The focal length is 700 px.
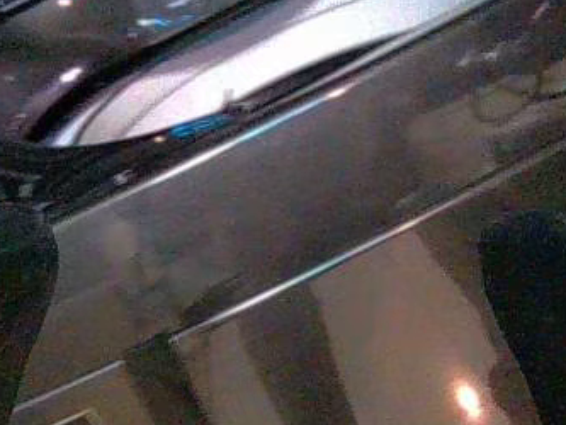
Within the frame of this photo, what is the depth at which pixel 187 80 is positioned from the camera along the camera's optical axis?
0.606m

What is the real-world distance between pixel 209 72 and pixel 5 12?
0.185m

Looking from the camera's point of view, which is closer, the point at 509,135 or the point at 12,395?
the point at 12,395

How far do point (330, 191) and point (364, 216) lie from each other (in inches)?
0.59

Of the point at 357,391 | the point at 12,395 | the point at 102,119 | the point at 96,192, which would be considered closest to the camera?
the point at 12,395

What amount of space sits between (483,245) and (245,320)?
0.412 ft

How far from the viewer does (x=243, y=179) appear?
0.207 metres

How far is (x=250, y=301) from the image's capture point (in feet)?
0.728

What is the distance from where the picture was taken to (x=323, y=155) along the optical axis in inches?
8.26

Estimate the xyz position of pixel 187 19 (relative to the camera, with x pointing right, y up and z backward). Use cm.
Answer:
(-8.1, 16.4, -57.3)

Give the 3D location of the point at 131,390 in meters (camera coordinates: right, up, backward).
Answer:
(-0.049, -0.058, -0.222)

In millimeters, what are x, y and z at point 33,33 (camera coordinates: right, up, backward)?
(-199, 143, -525)

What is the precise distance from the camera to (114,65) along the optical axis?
564 millimetres

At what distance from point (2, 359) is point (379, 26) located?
608 millimetres

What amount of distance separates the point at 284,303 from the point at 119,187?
0.214 ft

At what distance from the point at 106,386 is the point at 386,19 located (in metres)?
0.506

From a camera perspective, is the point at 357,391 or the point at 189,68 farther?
the point at 189,68

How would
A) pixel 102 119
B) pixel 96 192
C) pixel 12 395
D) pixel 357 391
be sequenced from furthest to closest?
pixel 102 119
pixel 357 391
pixel 96 192
pixel 12 395

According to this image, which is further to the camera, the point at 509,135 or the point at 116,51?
the point at 116,51

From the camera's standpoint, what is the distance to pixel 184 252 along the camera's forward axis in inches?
8.26

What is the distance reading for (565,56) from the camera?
22.2 centimetres

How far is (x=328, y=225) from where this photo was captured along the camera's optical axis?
0.219 m

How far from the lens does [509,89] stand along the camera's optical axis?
22.0cm
